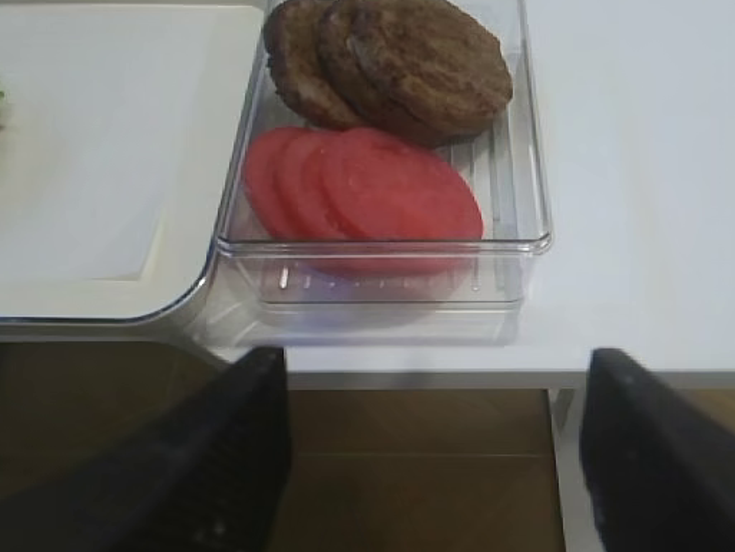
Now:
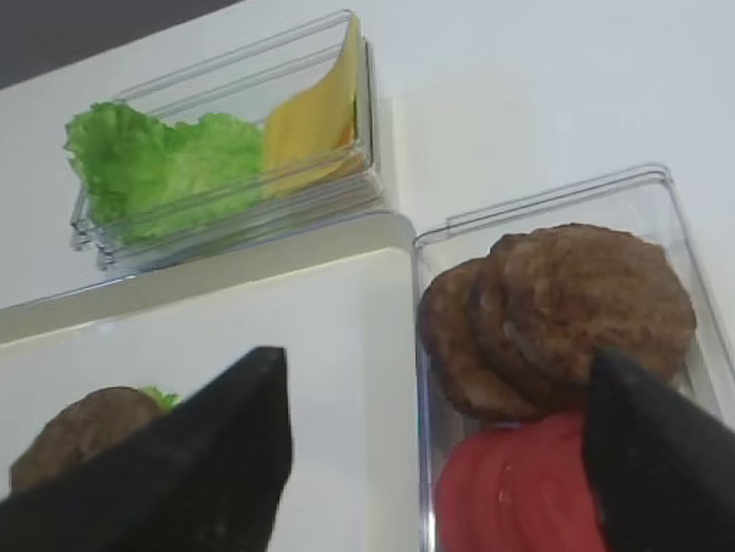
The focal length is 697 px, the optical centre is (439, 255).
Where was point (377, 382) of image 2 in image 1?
[208, 104]
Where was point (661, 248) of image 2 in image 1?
[498, 40]
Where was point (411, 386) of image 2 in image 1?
[242, 113]
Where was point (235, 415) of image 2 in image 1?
on the gripper
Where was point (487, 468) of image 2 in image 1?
[303, 144]
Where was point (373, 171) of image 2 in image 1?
out of view
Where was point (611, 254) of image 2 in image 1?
[455, 25]
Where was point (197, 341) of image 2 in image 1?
[19, 41]
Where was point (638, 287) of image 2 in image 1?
[471, 56]
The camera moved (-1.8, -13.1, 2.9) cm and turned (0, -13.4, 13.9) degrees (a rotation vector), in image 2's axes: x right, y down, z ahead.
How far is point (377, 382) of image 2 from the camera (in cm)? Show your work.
Match in image 1: (208, 104)
Lens distortion: small
With the camera's turn undone = (208, 104) rotated by (0, 13.4, -13.9) degrees = (350, 150)
Shift in y = 150 − 382 = -232 px
Pixels from centre = 150 − 255 = -105 px
Depth = (focal length × move down − pixels from centre × move ahead) / shift = (697 × (-13.1) − (-105) × 2.9) / (-232) = (-9130.7 − (-304.5)) / (-232) = -8826.2 / (-232) = 38.0 cm
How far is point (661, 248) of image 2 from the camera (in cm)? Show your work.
Match in image 1: (498, 40)
Lens distortion: small
With the camera's turn undone = (498, 40) rotated by (0, 13.4, -13.9) degrees = (610, 3)
Shift in y = 3 − 248 = -245 px
Pixels from centre = 3 − 255 = -252 px
Depth = (focal length × move down − pixels from centre × move ahead) / shift = (697 × (-13.1) − (-252) × 2.9) / (-245) = (-9130.7 − (-730.8)) / (-245) = -8399.9 / (-245) = 34.3 cm
